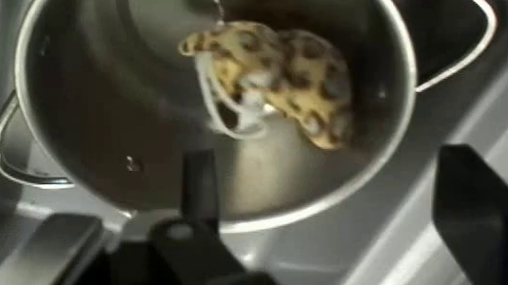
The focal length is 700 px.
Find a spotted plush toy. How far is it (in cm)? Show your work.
Pixel: (262, 66)
Edge pixels: (198, 74), (350, 93)
Span in the image = √((350 − 198)² + (93 − 74)²) = 153 px
True span ≈ 5.1 cm
Depth = focal length × true span ÷ span in the image = 700 × 5.1 ÷ 153 = 23.3 cm
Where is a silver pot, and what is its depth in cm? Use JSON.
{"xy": [118, 59], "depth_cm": 25.0}
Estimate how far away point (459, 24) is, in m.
0.211
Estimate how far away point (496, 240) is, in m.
0.121
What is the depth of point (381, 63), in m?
0.222
